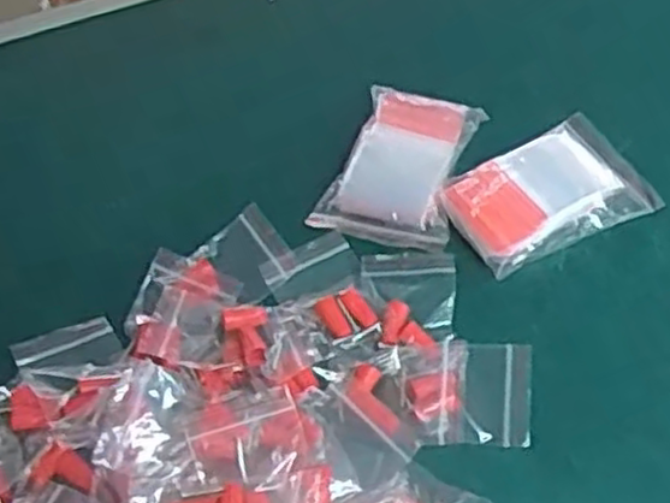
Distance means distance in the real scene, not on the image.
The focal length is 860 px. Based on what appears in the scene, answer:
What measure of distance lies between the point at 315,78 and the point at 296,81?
1.7 centimetres

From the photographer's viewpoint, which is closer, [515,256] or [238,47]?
[515,256]

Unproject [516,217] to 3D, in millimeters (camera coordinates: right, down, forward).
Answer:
(99, -19, 471)

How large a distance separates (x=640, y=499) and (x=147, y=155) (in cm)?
50.9

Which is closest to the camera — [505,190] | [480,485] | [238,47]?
[480,485]

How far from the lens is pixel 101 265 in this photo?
2.592 feet

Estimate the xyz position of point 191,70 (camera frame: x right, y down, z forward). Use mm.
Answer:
(-116, -146, 697)

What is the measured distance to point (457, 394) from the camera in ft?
1.366

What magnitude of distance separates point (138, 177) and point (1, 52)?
17.2 cm

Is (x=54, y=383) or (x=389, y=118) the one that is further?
(x=389, y=118)

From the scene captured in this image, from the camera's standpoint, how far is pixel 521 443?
40.2 cm

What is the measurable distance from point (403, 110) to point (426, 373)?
0.586 feet

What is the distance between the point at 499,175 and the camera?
48.5 centimetres

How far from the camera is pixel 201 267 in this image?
0.468m

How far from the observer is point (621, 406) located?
420 mm

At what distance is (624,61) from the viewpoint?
0.778 metres

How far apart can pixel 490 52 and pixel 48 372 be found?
482mm

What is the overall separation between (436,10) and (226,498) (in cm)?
48.1

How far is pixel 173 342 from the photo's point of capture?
1.398 feet

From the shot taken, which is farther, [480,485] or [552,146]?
[552,146]

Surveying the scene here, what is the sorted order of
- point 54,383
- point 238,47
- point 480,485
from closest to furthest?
point 480,485 < point 54,383 < point 238,47

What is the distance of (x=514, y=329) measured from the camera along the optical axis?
445 mm

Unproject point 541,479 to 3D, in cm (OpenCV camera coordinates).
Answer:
(9.4, 10.4, 39.2)
